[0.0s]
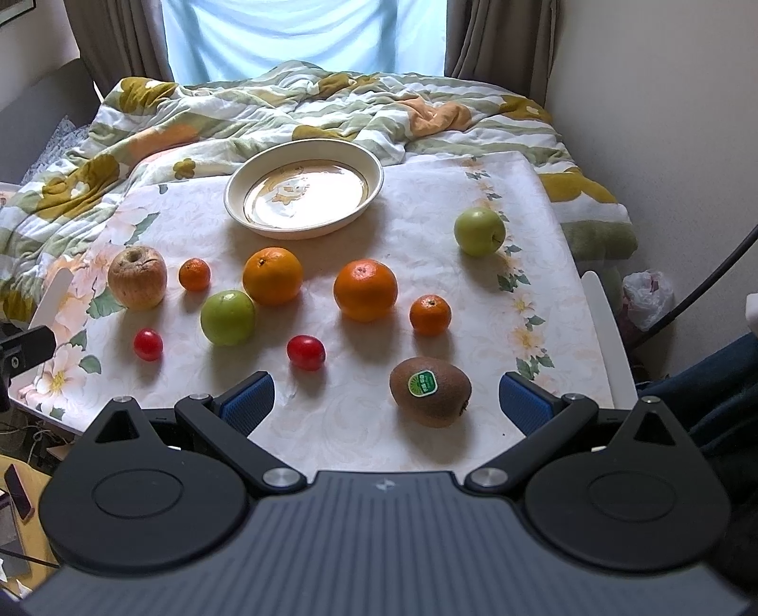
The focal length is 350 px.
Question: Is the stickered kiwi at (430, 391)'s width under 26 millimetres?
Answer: No.

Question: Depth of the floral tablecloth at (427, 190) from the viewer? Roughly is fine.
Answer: 445 millimetres or so.

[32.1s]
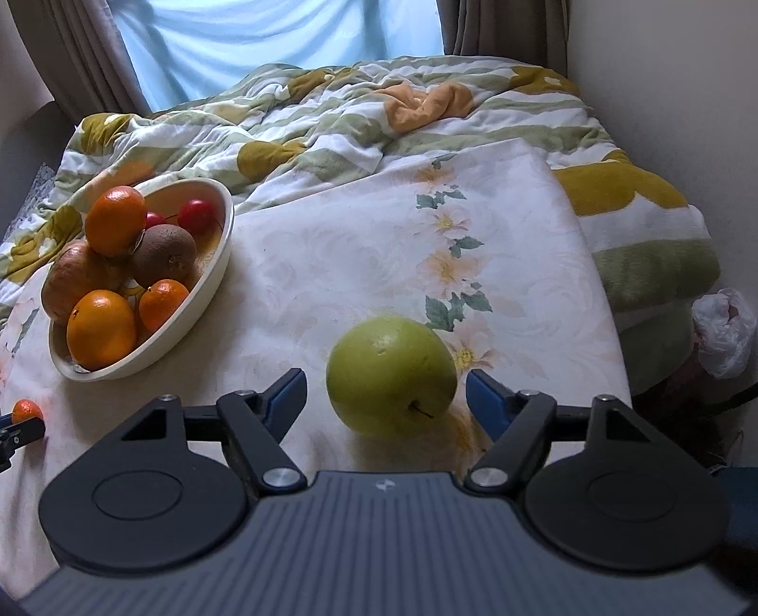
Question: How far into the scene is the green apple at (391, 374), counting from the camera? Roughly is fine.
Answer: Maybe 112 millimetres.

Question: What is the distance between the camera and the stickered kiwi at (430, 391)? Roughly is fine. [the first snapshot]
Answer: Approximately 241 millimetres.

